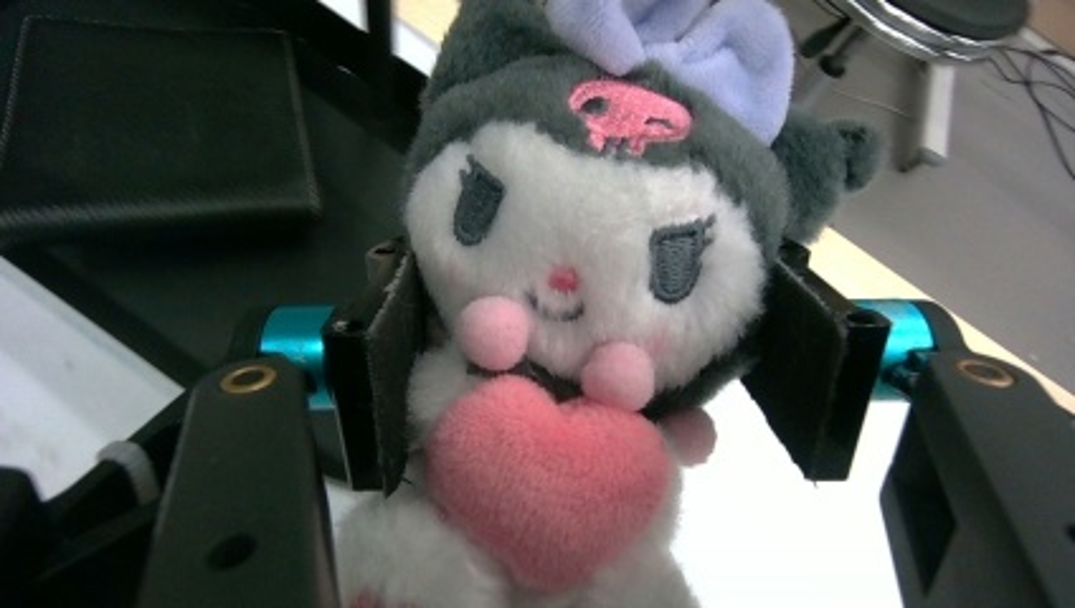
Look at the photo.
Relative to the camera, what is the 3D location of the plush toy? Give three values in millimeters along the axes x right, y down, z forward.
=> 12, -19, 82
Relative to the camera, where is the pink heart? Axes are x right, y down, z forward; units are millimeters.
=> 2, 24, 76
